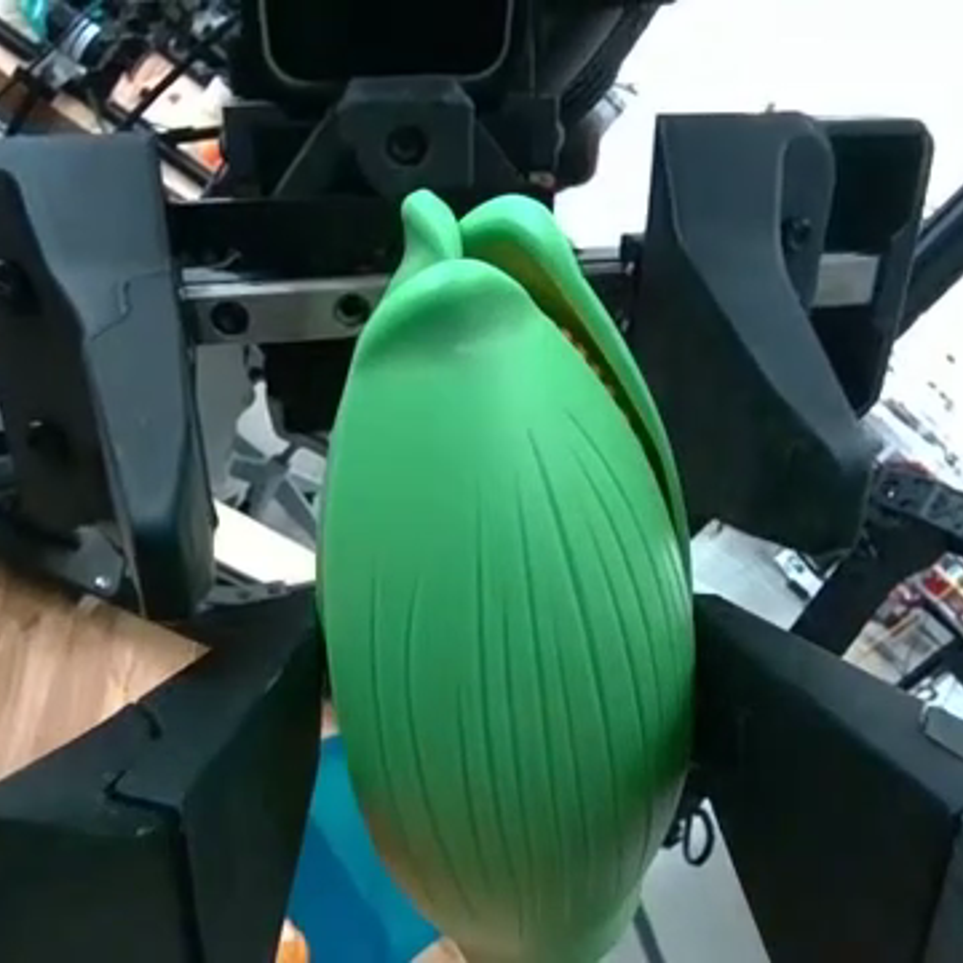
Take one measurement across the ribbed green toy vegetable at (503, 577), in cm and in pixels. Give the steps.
Actual size ≈ 3.8 cm
Edge pixels: (319, 577), (688, 577)
Size in pixels = 688 - 319 = 369 px
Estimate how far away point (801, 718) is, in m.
0.078
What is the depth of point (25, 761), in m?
0.457
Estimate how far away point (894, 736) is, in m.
0.069
